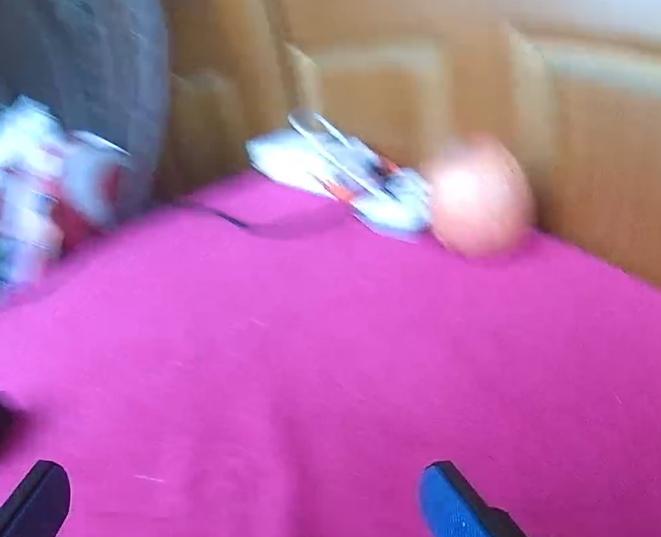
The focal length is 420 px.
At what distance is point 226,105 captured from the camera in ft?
2.088

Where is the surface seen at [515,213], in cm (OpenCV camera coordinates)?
(12.8, -4.1, 26.9)

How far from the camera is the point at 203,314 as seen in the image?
28.9 centimetres

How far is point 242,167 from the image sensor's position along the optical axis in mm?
689

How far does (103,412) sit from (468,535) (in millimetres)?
217

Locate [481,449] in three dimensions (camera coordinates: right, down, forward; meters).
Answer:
(0.071, 0.076, 0.166)

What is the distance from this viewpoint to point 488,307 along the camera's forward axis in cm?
25.1

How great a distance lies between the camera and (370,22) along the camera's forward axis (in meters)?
0.388

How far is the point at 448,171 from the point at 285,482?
22.2 centimetres

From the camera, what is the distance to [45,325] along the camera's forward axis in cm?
31.2

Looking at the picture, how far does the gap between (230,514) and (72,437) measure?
117 mm

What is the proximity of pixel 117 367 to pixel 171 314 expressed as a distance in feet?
0.199

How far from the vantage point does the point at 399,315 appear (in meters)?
0.257

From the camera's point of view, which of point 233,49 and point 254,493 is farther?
point 233,49

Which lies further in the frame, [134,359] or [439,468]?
[134,359]

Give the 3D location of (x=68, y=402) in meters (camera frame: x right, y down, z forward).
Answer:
(-0.168, 0.083, 0.221)

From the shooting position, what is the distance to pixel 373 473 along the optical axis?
164 mm

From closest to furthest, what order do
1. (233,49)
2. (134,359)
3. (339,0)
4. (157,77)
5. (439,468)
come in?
1. (439,468)
2. (134,359)
3. (339,0)
4. (157,77)
5. (233,49)

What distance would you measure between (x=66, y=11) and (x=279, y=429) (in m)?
0.971

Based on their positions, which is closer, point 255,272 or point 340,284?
point 340,284

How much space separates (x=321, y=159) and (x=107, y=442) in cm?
34.9

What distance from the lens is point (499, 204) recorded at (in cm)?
26.3

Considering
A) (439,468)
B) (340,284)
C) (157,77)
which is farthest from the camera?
(157,77)
